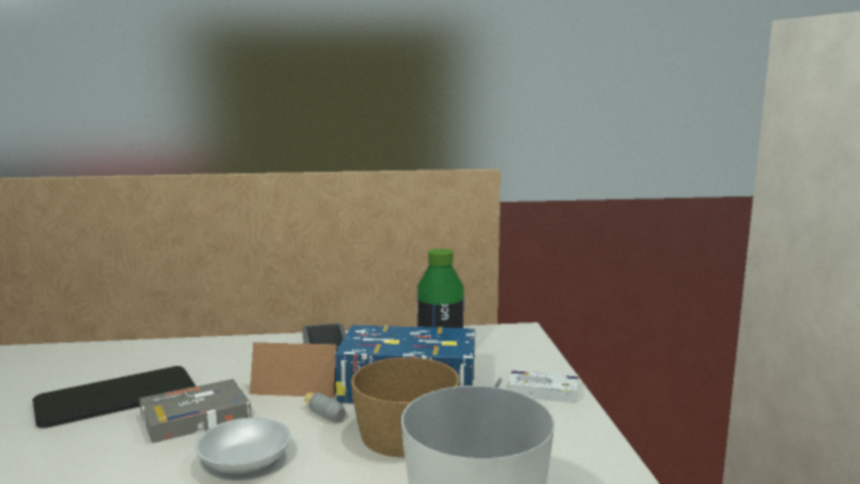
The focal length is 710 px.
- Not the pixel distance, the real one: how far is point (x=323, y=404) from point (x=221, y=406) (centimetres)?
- 10 centimetres
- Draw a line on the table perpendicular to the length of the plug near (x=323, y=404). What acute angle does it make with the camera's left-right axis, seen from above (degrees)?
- 46°
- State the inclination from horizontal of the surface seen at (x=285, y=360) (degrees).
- 68°
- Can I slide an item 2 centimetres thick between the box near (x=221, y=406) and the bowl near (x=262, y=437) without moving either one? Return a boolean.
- true
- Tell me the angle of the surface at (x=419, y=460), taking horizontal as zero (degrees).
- 85°
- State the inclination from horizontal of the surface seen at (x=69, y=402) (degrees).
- 0°
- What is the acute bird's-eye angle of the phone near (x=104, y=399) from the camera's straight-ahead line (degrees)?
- 59°
